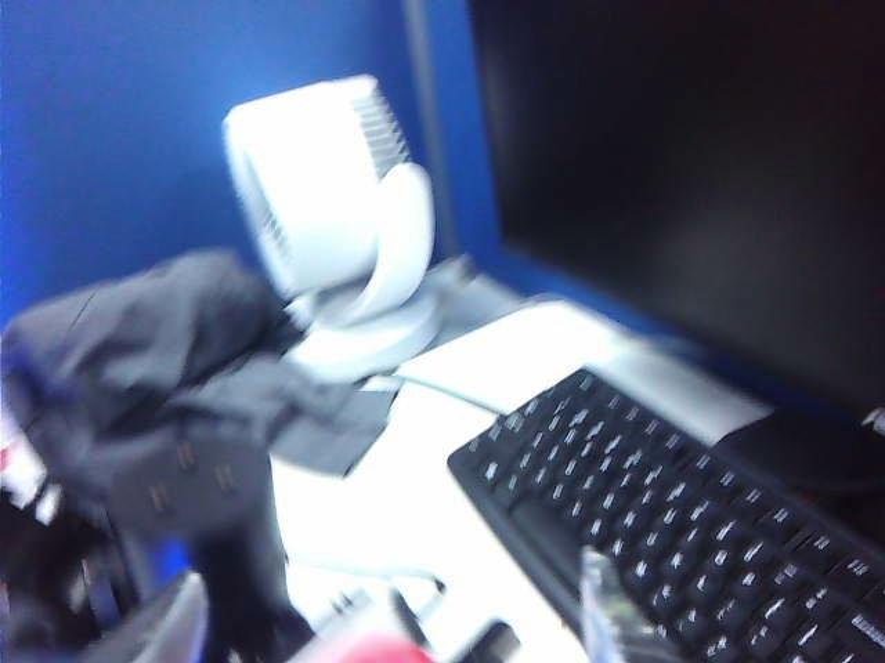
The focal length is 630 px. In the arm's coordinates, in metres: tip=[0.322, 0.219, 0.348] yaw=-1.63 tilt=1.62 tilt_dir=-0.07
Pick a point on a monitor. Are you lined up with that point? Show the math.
Monitor: at (686, 148)
Going straight down, the gripper lands: below the image
Gap right in the image ≈ 0.123 m
Gap up in the image ≈ 0.259 m
Image right, in the arm's axes = (cos(yaw), sin(yaw)) = (cos(-1.63), sin(-1.63)) = (-0.059, -0.998)
Image up, in the arm's axes = (-sin(yaw), cos(yaw)) = (0.998, -0.059)
Move = gap right · image right + gap up · image up = 0.123 · (-0.059, -0.998) + 0.259 · (0.998, -0.059) = (0.251, -0.138) m
Goal = tip + move = (0.322, 0.219) + (0.251, -0.138) = (0.573, 0.081) m
Length of the move = √(0.251² + (-0.138)²) = 0.286 m
Lined up (within 0.02 m)? 0.286 ≥ 0.02, so no
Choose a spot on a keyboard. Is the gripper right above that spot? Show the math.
Keyboard: at (739, 569)
Going straight down, the gripper lands: below the image
Gap right in the image ≈ 0.142 m
Gap up in the image ≈ 0.186 m
Image right, in the arm's axes = (cos(yaw), sin(yaw)) = (cos(-1.63), sin(-1.63)) = (-0.059, -0.998)
Image up, in the arm's axes = (-sin(yaw), cos(yaw)) = (0.998, -0.059)
Move = gap right · image right + gap up · image up = 0.142 · (-0.059, -0.998) + 0.186 · (0.998, -0.059) = (0.177, -0.153) m
Goal = tip + move = (0.322, 0.219) + (0.177, -0.153) = (0.499, 0.066) m
Length of the move = √(0.177² + (-0.153)²) = 0.234 m
Lined up (within 0.02 m)? 0.234 ≥ 0.02, so no
